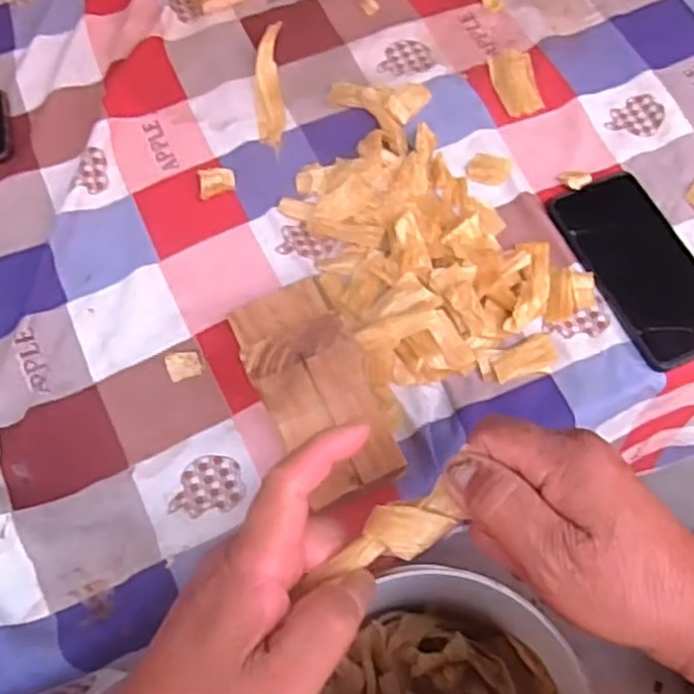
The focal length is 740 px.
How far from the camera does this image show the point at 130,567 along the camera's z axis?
1.612 ft

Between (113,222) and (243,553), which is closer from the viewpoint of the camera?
(243,553)

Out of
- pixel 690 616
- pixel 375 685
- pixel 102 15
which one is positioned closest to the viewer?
pixel 690 616

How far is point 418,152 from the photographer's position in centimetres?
58.9

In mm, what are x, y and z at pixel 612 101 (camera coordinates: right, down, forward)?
(228, -210, 612)

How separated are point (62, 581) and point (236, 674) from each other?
0.825ft

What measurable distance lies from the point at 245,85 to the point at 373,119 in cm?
12.4

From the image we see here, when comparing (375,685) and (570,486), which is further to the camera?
(375,685)

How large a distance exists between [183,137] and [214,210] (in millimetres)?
88

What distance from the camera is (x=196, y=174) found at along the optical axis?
615 mm

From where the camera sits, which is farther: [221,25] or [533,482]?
[221,25]

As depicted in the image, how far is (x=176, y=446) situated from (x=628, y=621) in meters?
0.341

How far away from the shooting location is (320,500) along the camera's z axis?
1.531 feet

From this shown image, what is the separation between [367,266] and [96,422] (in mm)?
224

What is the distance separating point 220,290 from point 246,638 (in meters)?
0.337

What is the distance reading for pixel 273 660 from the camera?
10.98 inches

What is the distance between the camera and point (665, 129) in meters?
0.593

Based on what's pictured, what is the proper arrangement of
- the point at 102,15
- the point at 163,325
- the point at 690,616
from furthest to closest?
1. the point at 102,15
2. the point at 163,325
3. the point at 690,616

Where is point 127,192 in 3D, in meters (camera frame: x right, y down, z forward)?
(-0.177, -0.126, 0.621)

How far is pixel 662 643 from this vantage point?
270 millimetres

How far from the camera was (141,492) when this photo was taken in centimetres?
51.2

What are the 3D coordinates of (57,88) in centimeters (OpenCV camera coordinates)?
(-25.2, -22.7, 67.3)

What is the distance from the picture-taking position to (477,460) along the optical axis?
30.4 cm
